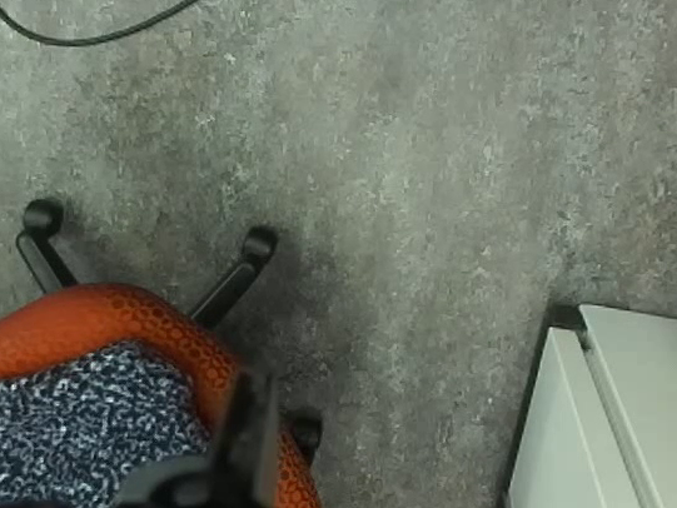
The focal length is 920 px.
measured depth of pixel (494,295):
4.8 feet
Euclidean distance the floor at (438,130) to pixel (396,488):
2.2 feet
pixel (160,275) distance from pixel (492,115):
2.0 feet
